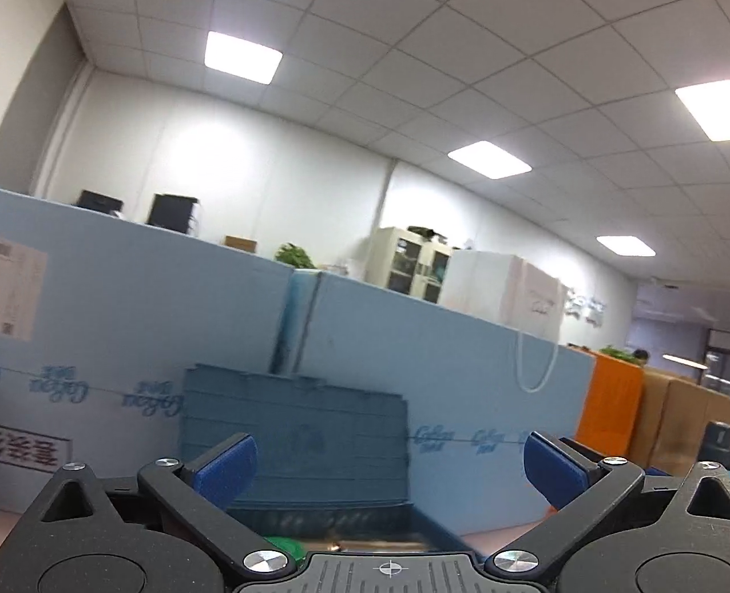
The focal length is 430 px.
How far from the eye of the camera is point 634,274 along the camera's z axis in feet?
17.343

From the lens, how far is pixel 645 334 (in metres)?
5.417

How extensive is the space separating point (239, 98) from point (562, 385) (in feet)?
12.989

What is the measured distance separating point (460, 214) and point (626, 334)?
3.389m

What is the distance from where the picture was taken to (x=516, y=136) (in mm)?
3072

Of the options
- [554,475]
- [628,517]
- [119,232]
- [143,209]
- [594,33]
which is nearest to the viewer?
[628,517]

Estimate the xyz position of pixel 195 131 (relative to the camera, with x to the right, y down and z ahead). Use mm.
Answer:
(-1609, -1578, 3625)

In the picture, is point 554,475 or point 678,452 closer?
point 554,475

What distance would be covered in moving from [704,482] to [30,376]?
1.314 ft

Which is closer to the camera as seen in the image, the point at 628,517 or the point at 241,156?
the point at 628,517

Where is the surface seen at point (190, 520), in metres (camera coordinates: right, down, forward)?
(-0.034, 0.041, 0.067)

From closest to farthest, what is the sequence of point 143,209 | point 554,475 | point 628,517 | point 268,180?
point 628,517
point 554,475
point 143,209
point 268,180

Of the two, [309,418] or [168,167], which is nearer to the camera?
[309,418]

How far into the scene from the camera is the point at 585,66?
1909 mm

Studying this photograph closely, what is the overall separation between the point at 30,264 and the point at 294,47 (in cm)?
294.5

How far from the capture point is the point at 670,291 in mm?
5036

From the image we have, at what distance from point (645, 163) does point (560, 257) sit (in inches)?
102.69

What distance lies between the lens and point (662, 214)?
3.253 m

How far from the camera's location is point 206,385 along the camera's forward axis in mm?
287

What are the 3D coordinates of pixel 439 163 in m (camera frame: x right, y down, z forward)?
(0.737, -1.354, 4.149)

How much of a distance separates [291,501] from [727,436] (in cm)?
75.7

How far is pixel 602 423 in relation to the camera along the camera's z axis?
0.633m

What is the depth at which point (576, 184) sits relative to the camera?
3522 mm
